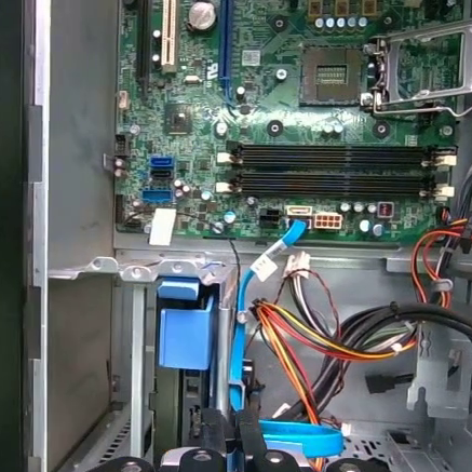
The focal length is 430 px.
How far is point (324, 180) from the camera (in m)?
0.304
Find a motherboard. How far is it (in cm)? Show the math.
Location: (252, 130)
Opposite edges: (118, 114), (456, 122)
Apparent size = √((456 - 118)² + (122 - 114)²) = 338 px
Physical size ≈ 24.3 cm
Depth = focal length × physical size / apparent size = 430 × 24.3 / 338 = 30.9 cm
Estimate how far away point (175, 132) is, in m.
0.320
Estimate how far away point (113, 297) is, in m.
0.348
